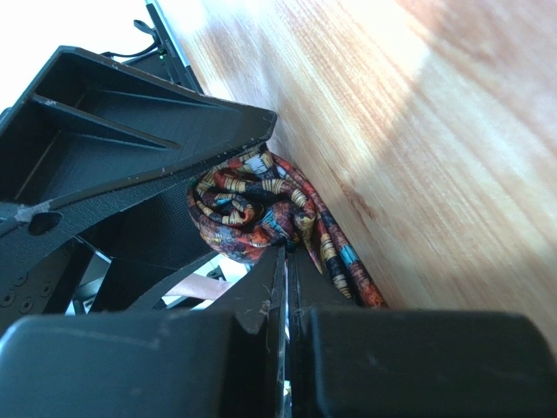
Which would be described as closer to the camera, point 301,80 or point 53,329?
point 53,329

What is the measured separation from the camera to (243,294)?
0.297ft

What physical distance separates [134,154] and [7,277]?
53 millimetres

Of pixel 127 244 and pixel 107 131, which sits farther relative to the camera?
pixel 127 244

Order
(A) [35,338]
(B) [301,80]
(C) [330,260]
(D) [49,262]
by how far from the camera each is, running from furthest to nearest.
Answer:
(D) [49,262]
(C) [330,260]
(B) [301,80]
(A) [35,338]

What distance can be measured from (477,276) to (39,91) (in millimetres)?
142

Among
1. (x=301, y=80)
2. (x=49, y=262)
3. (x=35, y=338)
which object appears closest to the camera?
(x=35, y=338)

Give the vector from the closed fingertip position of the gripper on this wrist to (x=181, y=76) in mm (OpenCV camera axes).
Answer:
(-120, -178, 307)

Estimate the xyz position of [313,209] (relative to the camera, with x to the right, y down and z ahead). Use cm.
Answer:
(1.3, 0.0, 13.4)

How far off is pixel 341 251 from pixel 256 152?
5.1 cm

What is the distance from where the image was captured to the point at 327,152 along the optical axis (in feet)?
0.35

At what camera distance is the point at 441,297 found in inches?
3.04

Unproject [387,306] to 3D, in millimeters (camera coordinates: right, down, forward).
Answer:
(33, 30, 113)

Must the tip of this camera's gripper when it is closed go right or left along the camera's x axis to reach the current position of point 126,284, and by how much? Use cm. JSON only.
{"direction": "left", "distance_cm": 7.6}

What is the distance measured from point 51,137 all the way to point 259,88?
0.08 meters

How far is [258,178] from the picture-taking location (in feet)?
0.48

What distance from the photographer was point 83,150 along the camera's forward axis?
0.434 feet

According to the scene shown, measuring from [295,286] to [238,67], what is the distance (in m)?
0.11

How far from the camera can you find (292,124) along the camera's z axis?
0.415 ft

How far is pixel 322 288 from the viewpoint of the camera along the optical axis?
0.09m

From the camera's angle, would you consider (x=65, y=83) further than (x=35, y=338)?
Yes

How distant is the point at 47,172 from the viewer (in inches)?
5.07

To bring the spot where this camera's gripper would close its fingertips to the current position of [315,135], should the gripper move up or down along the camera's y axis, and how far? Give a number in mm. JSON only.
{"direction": "up", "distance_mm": 38}

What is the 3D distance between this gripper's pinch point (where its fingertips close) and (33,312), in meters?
0.10

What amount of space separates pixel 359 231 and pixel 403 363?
0.08 metres

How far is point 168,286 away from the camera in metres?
0.18

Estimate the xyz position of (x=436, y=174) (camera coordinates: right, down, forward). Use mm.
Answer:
(26, -6, 60)
